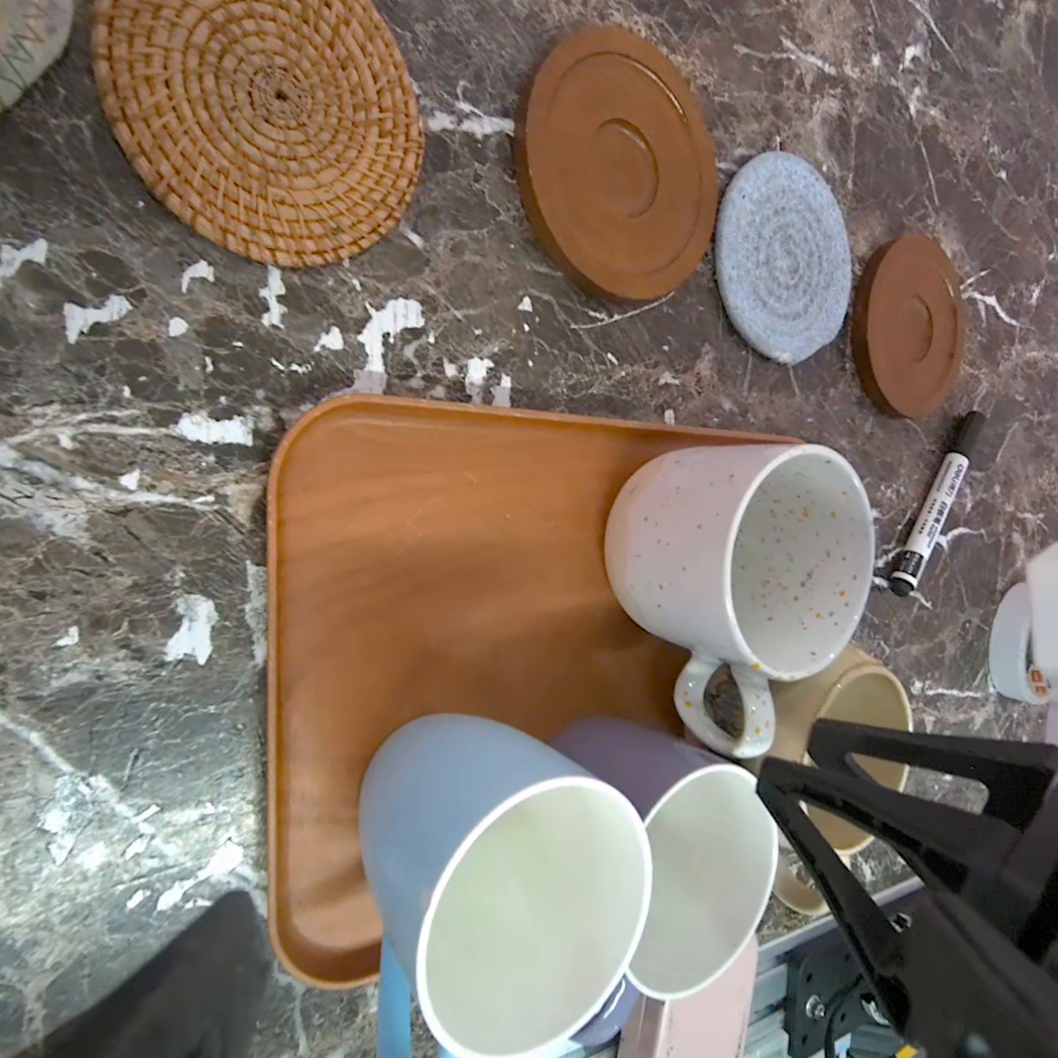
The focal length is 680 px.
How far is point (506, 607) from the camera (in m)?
0.31
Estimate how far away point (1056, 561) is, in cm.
16.6
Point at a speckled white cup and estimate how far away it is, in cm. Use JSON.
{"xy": [777, 580], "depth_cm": 33.0}
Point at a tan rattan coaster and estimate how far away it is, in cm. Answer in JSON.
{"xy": [258, 93], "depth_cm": 23.5}
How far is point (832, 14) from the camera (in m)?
0.39
